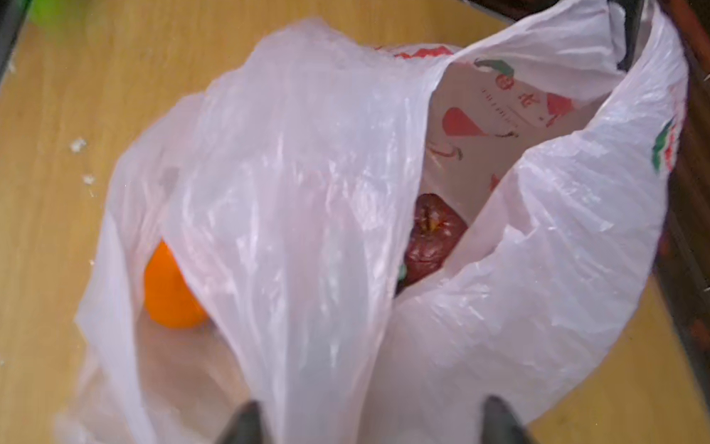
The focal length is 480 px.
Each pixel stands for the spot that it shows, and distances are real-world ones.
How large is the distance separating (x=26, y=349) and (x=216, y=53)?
0.25 m

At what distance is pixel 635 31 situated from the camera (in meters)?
0.20

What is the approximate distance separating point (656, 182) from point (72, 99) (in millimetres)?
364

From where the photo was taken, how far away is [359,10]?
53.6cm

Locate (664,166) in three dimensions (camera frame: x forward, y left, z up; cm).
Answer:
(21.7, -14.4, 2.5)

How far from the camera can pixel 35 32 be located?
337 mm

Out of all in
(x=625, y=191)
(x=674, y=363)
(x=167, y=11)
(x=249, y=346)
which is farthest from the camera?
(x=674, y=363)

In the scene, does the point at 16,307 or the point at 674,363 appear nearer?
the point at 16,307

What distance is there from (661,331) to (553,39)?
1.675 feet

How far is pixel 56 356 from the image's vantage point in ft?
0.91

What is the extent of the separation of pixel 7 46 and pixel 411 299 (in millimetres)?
322

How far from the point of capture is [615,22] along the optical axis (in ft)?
0.64

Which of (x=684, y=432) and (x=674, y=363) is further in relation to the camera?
(x=674, y=363)

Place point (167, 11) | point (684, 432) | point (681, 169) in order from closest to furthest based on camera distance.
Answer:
point (167, 11) → point (684, 432) → point (681, 169)

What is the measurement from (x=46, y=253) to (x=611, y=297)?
0.31 meters

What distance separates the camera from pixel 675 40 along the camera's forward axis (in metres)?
0.21

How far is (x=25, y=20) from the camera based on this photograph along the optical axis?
1.108 ft

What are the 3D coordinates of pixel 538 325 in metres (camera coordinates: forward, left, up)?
(0.220, -0.082, -0.042)

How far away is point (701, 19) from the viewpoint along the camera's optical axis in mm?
609

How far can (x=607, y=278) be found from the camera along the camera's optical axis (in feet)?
0.73

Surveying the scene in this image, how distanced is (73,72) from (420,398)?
0.31 meters

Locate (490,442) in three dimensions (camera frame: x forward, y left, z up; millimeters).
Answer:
(86, -23, -34)

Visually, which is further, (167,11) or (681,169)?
(681,169)
